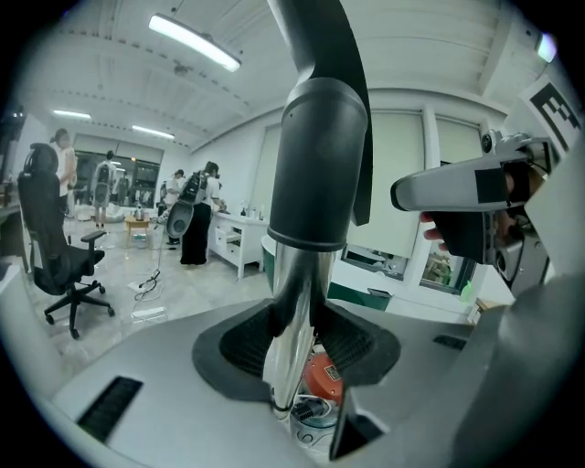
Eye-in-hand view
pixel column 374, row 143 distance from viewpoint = 142 cm
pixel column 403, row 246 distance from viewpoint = 130 cm
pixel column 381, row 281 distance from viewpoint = 104 cm
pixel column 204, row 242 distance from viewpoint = 180 cm
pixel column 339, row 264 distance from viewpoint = 133 cm
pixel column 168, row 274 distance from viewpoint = 130 cm
